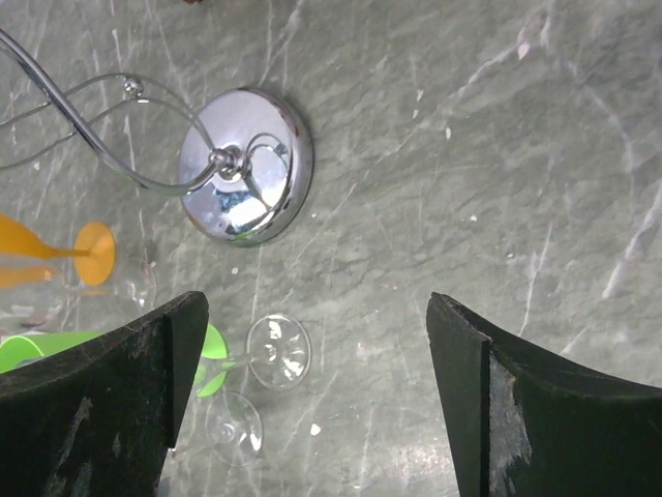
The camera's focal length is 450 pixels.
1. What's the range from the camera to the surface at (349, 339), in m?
Around 0.368m.
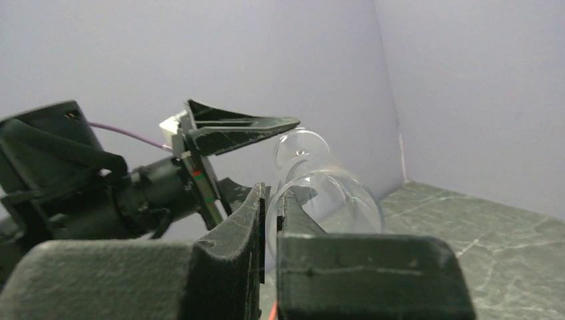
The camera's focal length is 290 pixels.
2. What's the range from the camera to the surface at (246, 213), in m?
Around 0.104m.
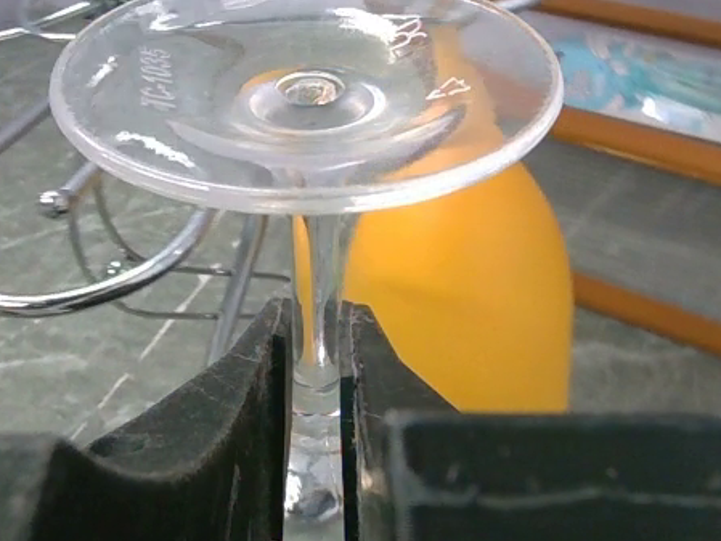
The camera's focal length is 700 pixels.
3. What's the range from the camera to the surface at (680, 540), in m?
Around 0.031m.
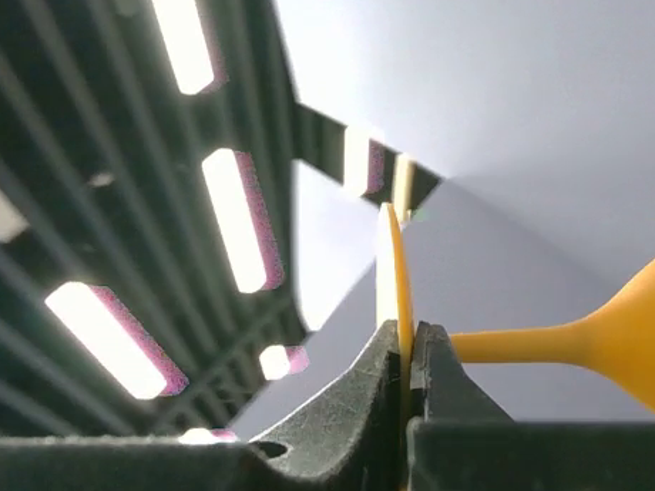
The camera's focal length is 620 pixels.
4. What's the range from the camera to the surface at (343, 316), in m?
Around 0.984m.
